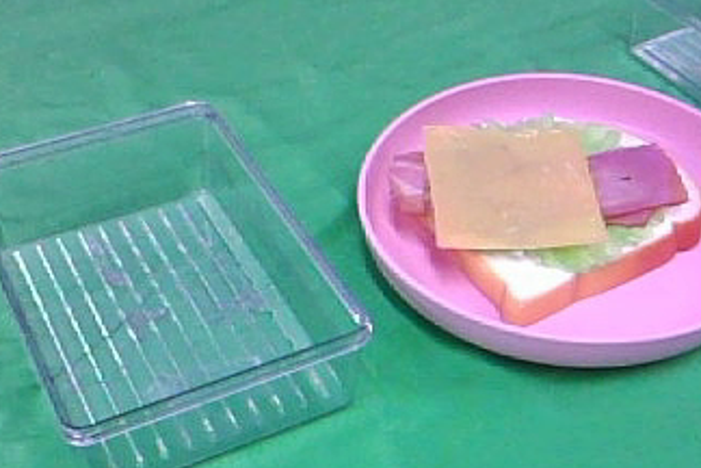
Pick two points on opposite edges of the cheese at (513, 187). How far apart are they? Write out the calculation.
Physical size ~ 8.0 cm
Edges: (431, 187), (593, 187)
Size in pixels = 593 - 431 = 162 px
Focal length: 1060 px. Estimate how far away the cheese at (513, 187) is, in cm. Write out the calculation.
Distance = focal length * physical size / size in pixels = 1060 * 8.0 / 162 = 52.3 cm
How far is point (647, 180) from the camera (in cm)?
52.9
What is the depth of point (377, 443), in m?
0.463
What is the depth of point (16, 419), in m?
0.473
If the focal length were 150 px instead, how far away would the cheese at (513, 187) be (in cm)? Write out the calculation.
Distance = focal length * physical size / size in pixels = 150 * 8.0 / 162 = 7.4 cm
